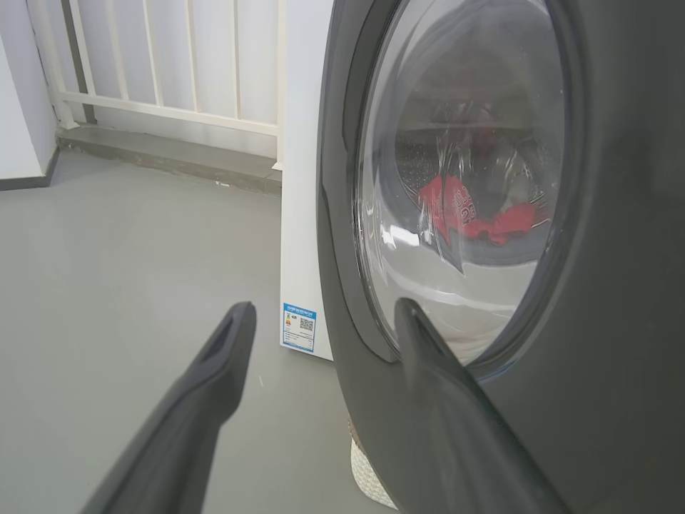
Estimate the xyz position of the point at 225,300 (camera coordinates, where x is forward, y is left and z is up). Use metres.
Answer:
(0.745, 0.250, -0.095)

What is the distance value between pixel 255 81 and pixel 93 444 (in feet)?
3.56

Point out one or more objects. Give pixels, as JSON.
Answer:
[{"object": "door", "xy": [630, 214]}, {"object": "clothes", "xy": [454, 202]}]

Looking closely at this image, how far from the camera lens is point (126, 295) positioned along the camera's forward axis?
2.307ft

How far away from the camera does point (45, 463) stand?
1.374 feet

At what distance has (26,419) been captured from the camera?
18.11 inches

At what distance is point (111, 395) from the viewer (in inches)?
20.43

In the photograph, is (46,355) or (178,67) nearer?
(46,355)

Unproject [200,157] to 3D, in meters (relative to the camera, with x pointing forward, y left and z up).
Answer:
(1.214, 0.492, 0.345)

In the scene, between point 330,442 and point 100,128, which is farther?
point 100,128

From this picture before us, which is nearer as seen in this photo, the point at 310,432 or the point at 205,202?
the point at 310,432

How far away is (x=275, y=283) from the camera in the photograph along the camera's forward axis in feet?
2.71

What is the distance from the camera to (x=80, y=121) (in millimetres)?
1341

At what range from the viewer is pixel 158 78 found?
1.21m

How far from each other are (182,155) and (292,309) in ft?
2.85

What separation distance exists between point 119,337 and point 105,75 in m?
1.11

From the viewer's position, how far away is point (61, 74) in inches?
47.44

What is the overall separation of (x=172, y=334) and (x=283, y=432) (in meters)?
0.28
